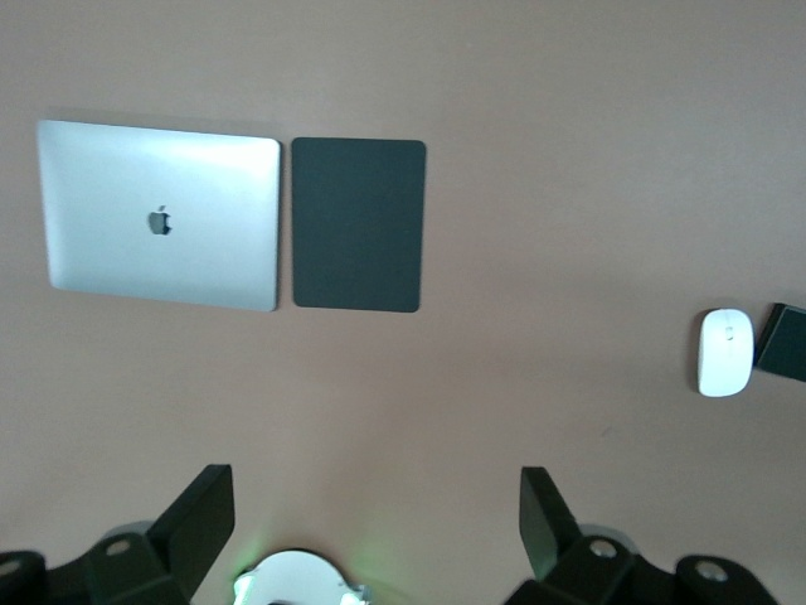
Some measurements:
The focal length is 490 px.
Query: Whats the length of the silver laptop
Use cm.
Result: Tip to tip, the silver laptop measures about 30.7 cm.
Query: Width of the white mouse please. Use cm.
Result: The real-world width of the white mouse is close to 6.0 cm.
